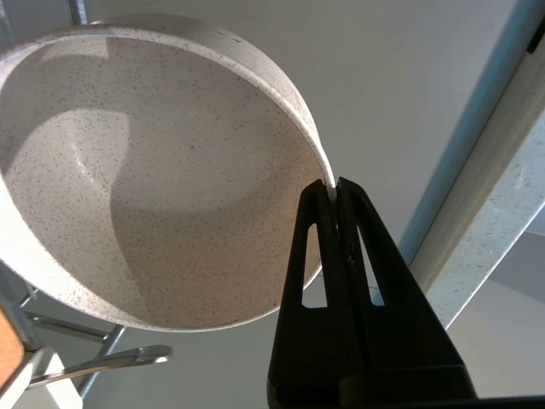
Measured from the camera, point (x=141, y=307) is 6.9 inches away.
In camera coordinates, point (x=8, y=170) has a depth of 5.8 inches.
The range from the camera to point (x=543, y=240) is 35.4 inches.
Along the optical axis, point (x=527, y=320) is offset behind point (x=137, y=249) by 20.8 inches.
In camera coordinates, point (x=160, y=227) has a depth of 7.6 inches.
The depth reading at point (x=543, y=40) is 9.3 inches.
